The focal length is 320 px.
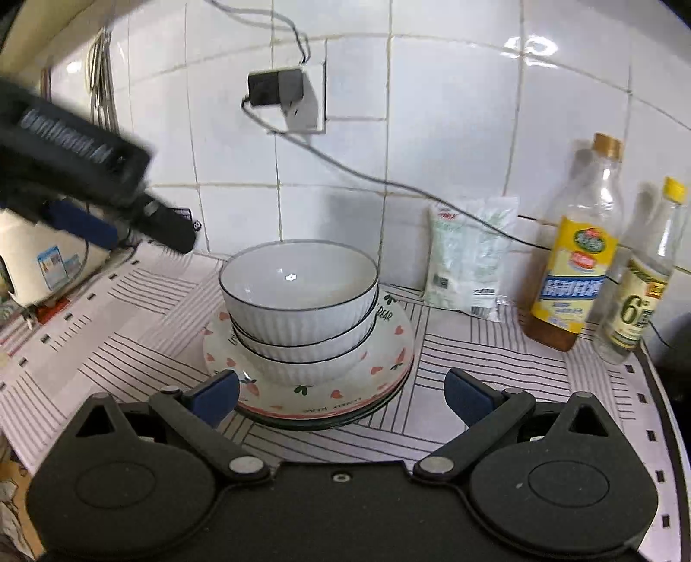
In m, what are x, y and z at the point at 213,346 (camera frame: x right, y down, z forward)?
(-0.117, 0.045, 0.277)

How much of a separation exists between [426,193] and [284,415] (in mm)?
298

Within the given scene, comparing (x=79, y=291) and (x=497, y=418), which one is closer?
(x=497, y=418)

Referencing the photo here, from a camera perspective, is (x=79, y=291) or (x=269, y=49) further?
(x=79, y=291)

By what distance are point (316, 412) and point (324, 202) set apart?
0.282 metres

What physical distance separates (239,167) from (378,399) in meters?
0.364

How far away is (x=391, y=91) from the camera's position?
30.7 centimetres

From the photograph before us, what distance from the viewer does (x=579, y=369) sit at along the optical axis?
301 mm

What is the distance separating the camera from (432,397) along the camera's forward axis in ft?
0.931

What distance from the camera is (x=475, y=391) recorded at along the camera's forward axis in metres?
0.101

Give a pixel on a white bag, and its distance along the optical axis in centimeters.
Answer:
[471,255], 34.0 centimeters

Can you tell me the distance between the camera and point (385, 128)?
0.335 metres

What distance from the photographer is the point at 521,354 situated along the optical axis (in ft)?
1.074

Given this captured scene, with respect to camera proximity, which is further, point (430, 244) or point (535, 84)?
point (430, 244)

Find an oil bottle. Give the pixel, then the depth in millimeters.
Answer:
(575,264), 279 millimeters

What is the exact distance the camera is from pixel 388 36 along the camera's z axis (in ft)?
0.879

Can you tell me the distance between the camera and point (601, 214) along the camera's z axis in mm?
244

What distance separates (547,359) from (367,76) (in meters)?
0.396

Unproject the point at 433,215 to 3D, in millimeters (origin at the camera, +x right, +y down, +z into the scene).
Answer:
(109, -95, 354)

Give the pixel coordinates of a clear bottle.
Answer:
(639, 294)
